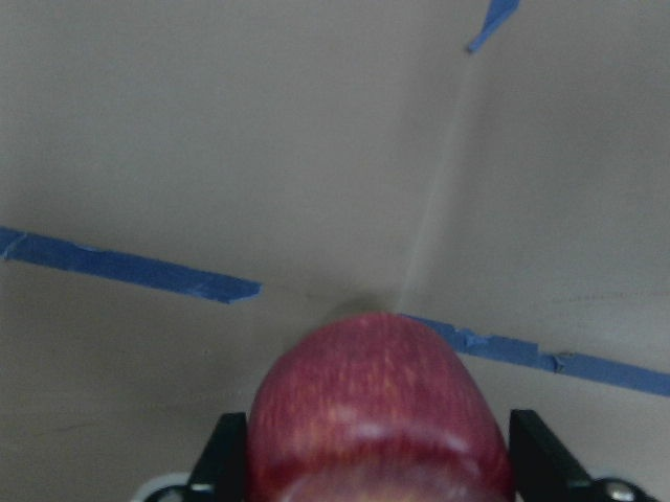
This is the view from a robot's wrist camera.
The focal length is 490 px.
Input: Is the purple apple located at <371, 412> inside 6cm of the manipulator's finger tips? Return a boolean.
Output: True
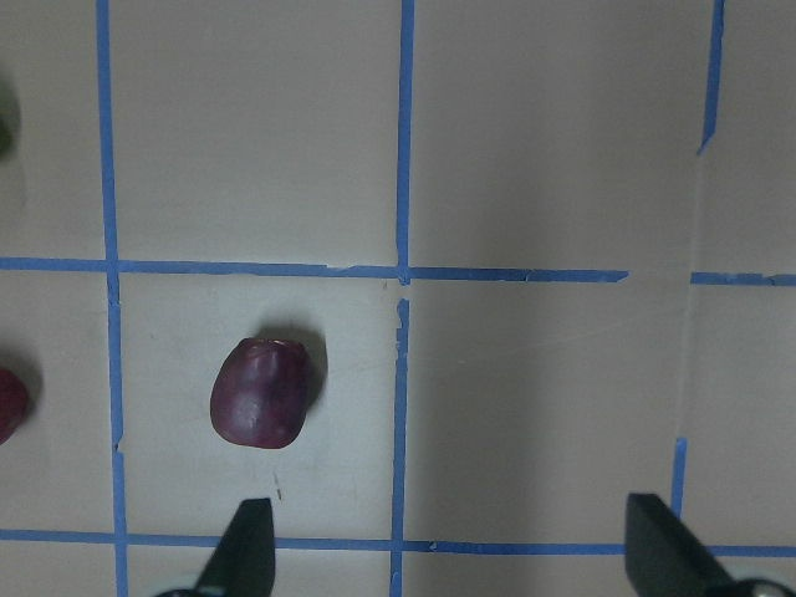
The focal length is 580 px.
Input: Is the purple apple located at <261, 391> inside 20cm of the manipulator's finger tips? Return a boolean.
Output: False
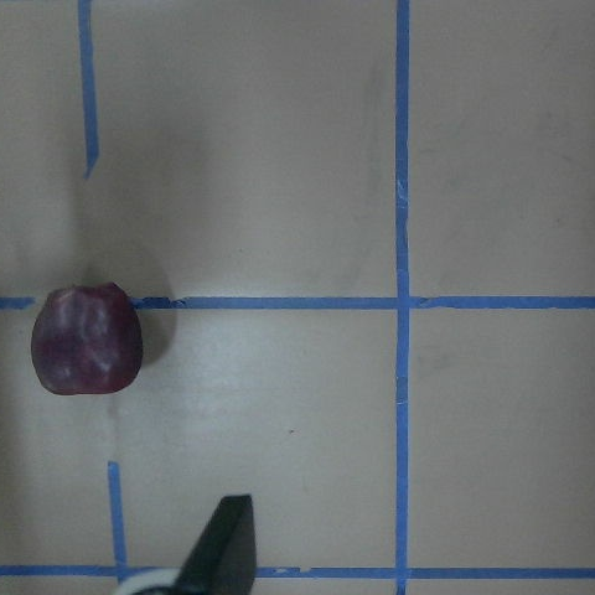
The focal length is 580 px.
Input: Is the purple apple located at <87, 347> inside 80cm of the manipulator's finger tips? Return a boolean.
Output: True
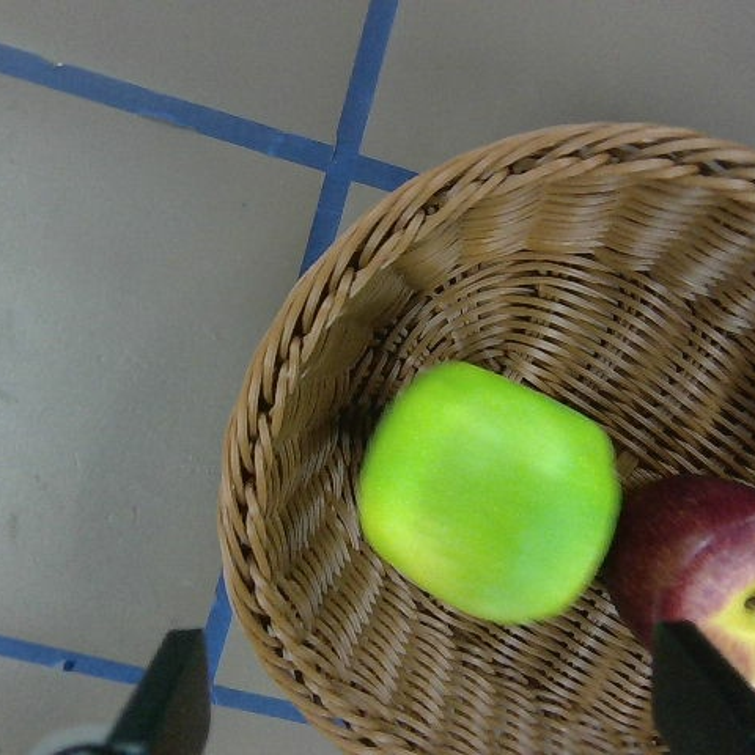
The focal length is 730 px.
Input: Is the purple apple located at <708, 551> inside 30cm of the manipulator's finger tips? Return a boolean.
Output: True
